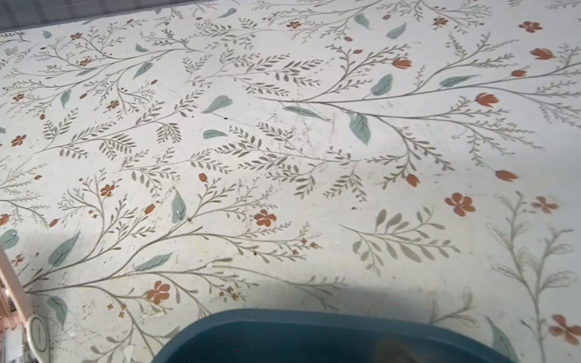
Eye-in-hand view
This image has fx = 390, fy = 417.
Is the spot at pixel (x=497, y=123) nearer to the camera than the spot at pixel (x=529, y=16), or the other way round? spot at pixel (x=497, y=123)
Any idea how far the spot at pixel (x=327, y=142) is from the spot at pixel (x=402, y=143), in cm? Digits only. 5
How far is the spot at pixel (x=36, y=96) beyond the spot at pixel (x=402, y=143) as seen from the camera, in cm? Digits only. 6
How far away from the viewer does the spot at pixel (x=365, y=2) sit, in cm? Digits only. 46
Find the difference in distance from the camera, the spot at pixel (x=13, y=44) versus the spot at pixel (x=327, y=142). In cm, please. Digits only. 14
What is the true 3D distance from the spot at pixel (x=497, y=123) to the spot at pixel (x=13, y=44), in cm? Digits only. 58
